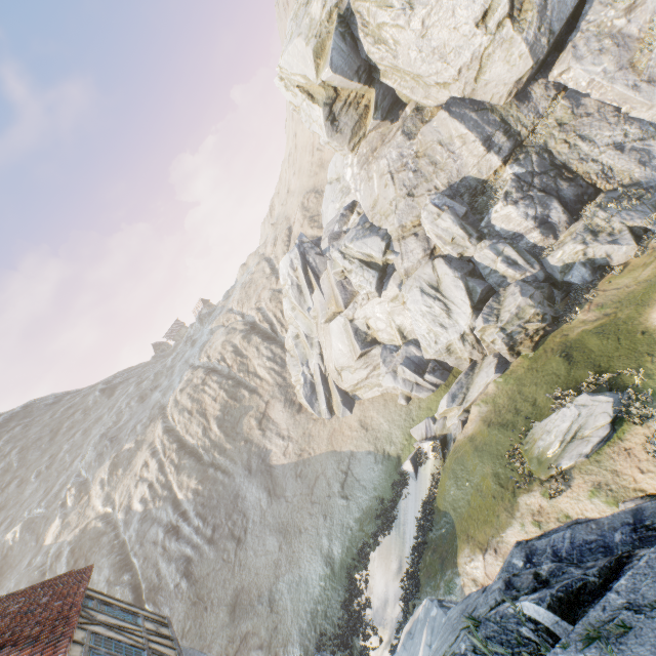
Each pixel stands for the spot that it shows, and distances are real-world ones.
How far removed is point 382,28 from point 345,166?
9.72 meters

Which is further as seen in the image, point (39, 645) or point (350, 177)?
point (350, 177)

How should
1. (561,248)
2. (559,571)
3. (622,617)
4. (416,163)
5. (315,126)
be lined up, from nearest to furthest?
(622,617) → (559,571) → (561,248) → (416,163) → (315,126)

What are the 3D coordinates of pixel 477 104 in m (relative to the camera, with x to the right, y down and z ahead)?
(8.62, -12.94, 18.95)

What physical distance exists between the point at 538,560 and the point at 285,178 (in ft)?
237

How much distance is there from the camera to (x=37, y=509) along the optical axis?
166 feet

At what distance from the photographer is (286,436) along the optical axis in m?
30.9

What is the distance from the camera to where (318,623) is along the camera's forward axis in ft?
59.9

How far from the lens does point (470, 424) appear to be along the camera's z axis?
55.8ft

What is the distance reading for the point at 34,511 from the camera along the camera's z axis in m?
50.8

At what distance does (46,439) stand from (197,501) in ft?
223

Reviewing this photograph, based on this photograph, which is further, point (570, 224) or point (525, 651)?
point (570, 224)

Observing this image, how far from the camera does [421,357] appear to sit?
22234mm

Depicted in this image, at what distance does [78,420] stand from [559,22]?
98105mm

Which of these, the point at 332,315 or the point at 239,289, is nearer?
the point at 332,315

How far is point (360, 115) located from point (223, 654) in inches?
1480

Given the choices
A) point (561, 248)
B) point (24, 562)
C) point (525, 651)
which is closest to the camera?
point (525, 651)

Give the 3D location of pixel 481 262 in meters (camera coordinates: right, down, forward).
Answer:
(8.81, -3.74, 18.86)

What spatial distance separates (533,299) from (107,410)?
8200 cm

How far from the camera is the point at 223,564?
25.8 meters

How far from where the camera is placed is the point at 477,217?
19547mm

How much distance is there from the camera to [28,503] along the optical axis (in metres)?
55.3

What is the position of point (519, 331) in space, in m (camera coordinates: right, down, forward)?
(9.35, 0.18, 16.05)
